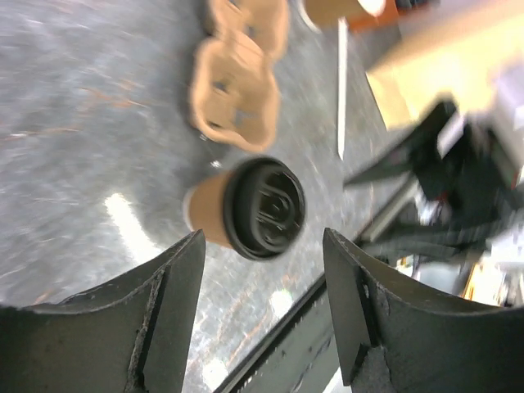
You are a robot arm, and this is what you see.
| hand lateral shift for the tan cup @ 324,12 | right: 3.2 in |
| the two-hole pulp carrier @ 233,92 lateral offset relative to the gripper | left: 1.4 in |
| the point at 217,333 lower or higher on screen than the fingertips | lower |
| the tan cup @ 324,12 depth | 17.1 in |
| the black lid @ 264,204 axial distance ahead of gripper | 3.0 in |
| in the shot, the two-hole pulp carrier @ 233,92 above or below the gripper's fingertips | above |
